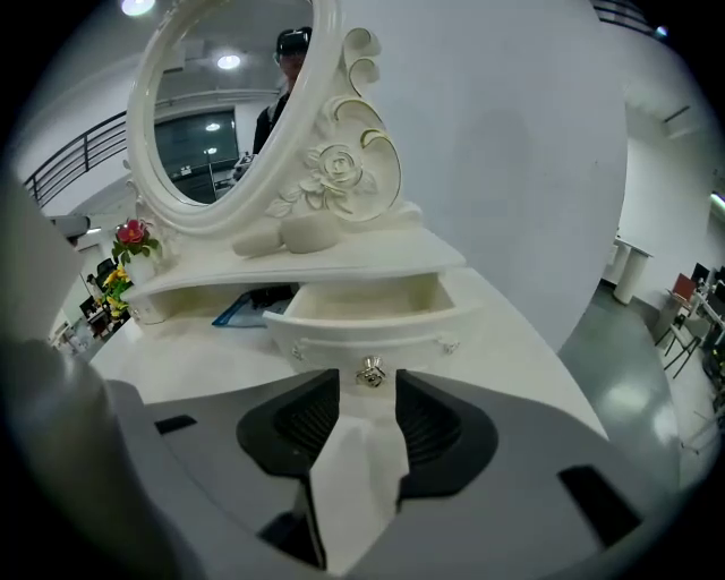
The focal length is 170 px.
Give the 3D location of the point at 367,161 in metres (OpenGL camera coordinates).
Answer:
(0.003, 0.175, -0.204)

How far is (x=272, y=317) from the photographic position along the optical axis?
11.8cm

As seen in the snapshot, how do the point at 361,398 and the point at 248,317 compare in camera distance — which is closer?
the point at 361,398

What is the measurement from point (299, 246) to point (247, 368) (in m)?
0.159

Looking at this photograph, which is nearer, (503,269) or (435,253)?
(435,253)

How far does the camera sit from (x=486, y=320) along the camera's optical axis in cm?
19.6

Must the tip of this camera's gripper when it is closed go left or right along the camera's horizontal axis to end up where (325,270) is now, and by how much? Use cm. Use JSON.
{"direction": "left", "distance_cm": 2.9}

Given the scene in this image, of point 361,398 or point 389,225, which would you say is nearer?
point 361,398

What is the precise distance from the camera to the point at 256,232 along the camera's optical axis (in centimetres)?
19.3

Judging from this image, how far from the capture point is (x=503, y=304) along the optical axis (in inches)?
8.49

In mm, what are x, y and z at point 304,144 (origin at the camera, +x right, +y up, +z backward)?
(-85, 201, -189)

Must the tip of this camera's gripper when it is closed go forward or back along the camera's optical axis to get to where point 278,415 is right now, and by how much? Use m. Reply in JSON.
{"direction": "back", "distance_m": 0.051}

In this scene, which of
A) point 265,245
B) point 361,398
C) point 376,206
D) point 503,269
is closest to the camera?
point 361,398

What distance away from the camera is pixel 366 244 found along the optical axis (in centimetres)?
20.4

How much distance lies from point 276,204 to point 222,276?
14.0cm

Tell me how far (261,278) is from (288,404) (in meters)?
0.143

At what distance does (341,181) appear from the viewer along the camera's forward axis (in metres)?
0.207

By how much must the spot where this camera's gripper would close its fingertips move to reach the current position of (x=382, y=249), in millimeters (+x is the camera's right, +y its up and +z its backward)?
(25, 95, -77)

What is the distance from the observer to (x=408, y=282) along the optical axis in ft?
0.563

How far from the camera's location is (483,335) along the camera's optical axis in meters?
0.176

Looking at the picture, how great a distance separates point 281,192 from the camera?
0.228m

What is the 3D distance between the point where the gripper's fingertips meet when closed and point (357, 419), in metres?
0.059

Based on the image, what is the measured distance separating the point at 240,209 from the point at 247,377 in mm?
251

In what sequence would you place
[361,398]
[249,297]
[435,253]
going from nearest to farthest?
[361,398] → [435,253] → [249,297]

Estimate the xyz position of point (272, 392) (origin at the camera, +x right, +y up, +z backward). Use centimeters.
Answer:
(-4.5, -5.0, -6.9)

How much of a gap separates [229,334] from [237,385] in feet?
0.330

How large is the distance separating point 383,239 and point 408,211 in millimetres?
69
